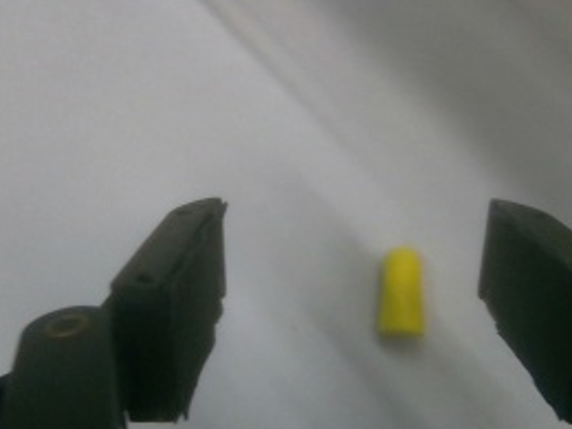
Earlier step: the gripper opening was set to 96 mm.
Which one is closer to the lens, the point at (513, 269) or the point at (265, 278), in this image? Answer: Pretty sure it's the point at (513, 269).
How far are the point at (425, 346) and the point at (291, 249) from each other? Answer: About 4.8 centimetres.
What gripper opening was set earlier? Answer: 96 mm
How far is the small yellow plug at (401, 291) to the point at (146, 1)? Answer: Looks like 13.4 centimetres.
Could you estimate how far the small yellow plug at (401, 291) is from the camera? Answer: It's 13.8 centimetres away.
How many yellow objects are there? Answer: There is one yellow object.
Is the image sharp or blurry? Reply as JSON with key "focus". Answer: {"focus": "blurry"}
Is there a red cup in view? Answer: No, there isn't.
